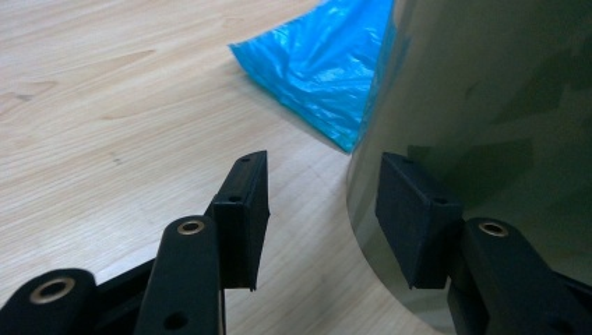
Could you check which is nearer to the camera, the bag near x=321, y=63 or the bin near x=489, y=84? bin
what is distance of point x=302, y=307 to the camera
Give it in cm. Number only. 15.3
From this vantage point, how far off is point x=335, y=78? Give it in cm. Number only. 24.1
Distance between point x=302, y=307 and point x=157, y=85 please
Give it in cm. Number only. 18.4
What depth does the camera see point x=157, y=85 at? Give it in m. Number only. 0.224
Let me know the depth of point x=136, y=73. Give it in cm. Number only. 22.9
